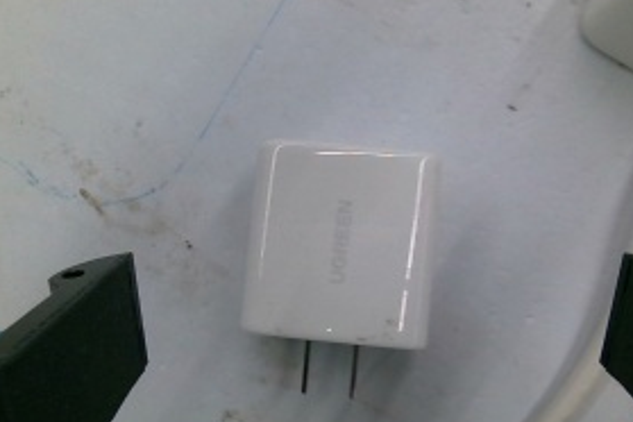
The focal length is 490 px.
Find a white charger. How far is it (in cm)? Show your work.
Pixel: (343, 209)
Endpoints: (247, 261), (430, 278)
Span in the image = √((430 − 247)² + (278 − 261)²) = 184 px
Real span ≈ 4.6 cm
Depth = focal length × real span ÷ span in the image = 490 × 4.6 ÷ 184 = 12.2 cm
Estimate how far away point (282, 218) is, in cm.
12.3
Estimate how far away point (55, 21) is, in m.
0.153
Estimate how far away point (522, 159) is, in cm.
14.6
